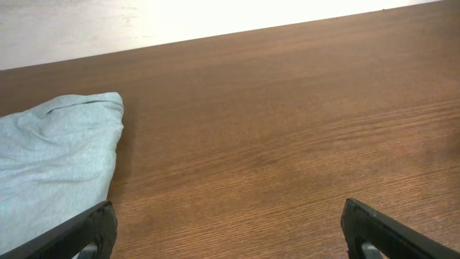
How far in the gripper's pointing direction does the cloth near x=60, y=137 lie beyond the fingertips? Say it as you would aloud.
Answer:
twenty centimetres
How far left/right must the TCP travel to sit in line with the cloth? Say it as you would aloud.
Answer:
twenty-two centimetres to the left
